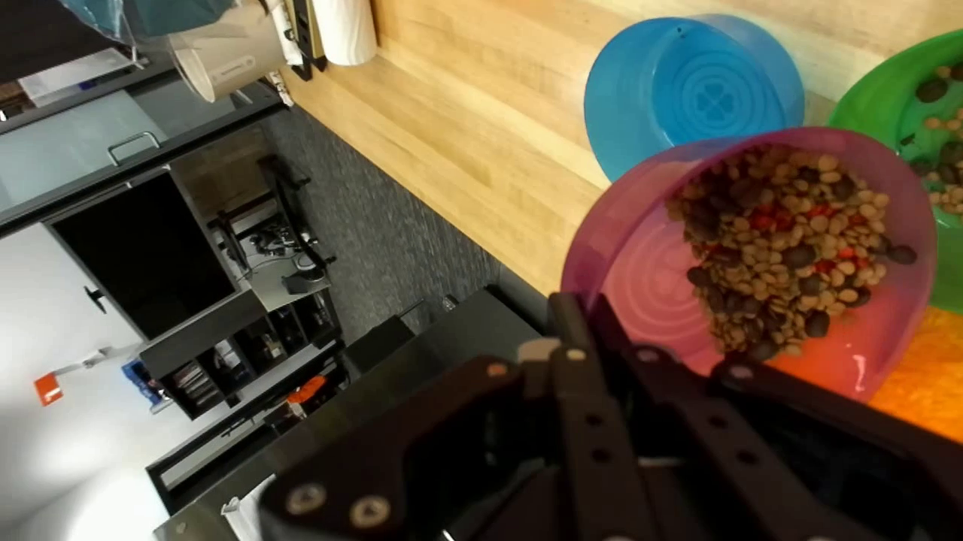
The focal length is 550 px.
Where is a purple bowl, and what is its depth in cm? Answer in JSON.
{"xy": [651, 278], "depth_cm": 20.5}
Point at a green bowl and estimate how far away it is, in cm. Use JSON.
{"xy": [868, 104], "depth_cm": 23.7}
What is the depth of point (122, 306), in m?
3.794
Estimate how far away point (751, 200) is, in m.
0.189
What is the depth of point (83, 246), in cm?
338.1
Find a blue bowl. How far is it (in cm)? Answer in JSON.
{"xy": [684, 97], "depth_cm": 33.0}
